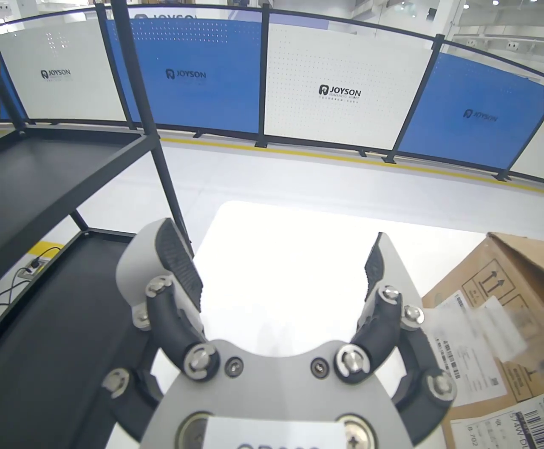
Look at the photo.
Who's farther from the camera here, the spot at x=93, y=119 or the black metal shelf rack at x=63, y=169? Reply in plain English.
Answer:
The spot at x=93, y=119 is further away.
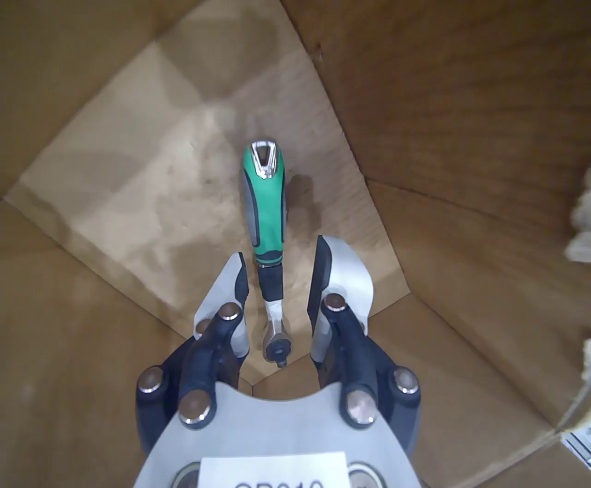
Who's farther from the camera here, the spot at x=349, y=364 or the spot at x=279, y=79? Reply in plain English.
Answer:
The spot at x=279, y=79 is further away.
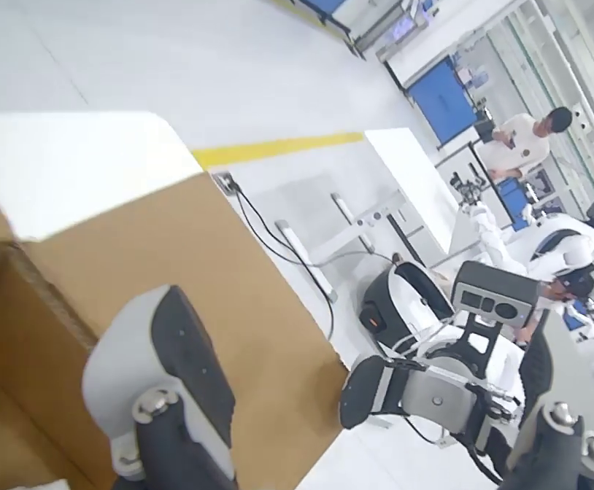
Who's farther from the camera here, the spot at x=448, y=364 or the spot at x=401, y=245? Reply in plain English.
Answer:
The spot at x=401, y=245 is further away.
